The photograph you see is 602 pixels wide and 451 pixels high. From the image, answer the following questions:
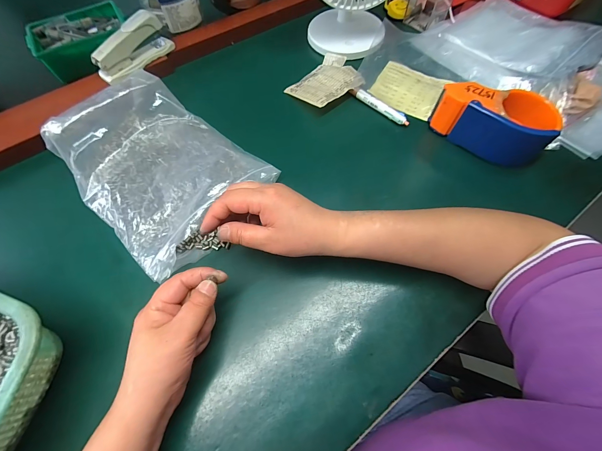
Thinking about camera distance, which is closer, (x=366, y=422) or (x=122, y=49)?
(x=366, y=422)

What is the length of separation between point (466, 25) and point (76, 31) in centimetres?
65.6

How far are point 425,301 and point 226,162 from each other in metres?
0.295

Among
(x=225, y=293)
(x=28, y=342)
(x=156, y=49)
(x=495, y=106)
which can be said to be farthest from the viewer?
(x=156, y=49)

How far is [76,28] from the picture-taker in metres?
0.449

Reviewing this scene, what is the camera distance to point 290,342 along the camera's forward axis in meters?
0.272

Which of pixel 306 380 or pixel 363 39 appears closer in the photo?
pixel 306 380

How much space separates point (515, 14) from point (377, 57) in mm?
242

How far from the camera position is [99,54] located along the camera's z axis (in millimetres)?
397

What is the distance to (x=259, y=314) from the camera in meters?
0.284

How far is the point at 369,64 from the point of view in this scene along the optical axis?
448mm

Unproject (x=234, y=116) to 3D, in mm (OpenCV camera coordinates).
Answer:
(-126, -208, 516)

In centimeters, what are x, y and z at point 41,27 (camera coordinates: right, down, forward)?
(-41.7, -31.9, 43.6)

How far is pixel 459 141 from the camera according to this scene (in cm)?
37.1

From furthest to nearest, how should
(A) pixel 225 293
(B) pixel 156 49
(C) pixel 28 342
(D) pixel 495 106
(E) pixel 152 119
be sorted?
(B) pixel 156 49
(E) pixel 152 119
(D) pixel 495 106
(A) pixel 225 293
(C) pixel 28 342

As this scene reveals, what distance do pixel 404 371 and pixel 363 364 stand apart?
1.55 inches

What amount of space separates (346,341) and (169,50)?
1.697ft

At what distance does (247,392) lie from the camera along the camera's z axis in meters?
0.253

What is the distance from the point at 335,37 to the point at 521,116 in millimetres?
322

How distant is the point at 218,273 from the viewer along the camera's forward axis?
24.9cm

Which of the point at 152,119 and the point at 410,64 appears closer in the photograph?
the point at 152,119

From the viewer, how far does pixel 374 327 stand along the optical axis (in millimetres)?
277

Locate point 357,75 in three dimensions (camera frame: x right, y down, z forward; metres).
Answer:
(0.089, -0.238, 0.429)
